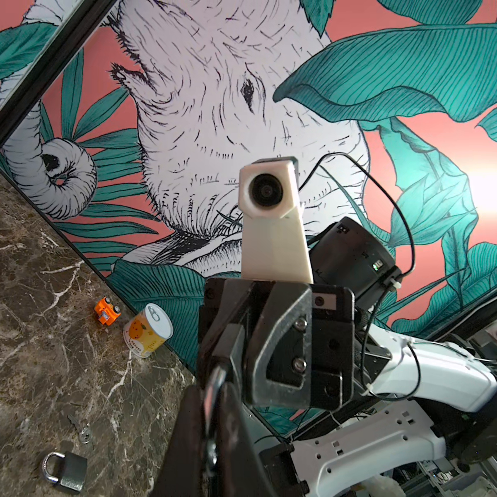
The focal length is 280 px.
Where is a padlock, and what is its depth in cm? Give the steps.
Pixel: (72, 470)
Edges: (41, 465), (85, 476)
Size in pixels = sqrt((85 - 41)^2 + (476 - 465)^2) = 45 px
True size ≈ 4.8 cm
Depth = focal length * true size / size in pixels = 280 * 4.8 / 45 = 29.9 cm
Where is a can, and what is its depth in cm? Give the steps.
Pixel: (149, 328)
Edges: (134, 317), (160, 344)
Size in pixels = sqrt((160 - 134)^2 + (344 - 317)^2) = 37 px
True size ≈ 7.1 cm
Depth = focal length * true size / size in pixels = 280 * 7.1 / 37 = 53.7 cm
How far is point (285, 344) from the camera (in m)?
0.158
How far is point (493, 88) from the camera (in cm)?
54.3
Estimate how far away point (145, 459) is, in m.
0.405
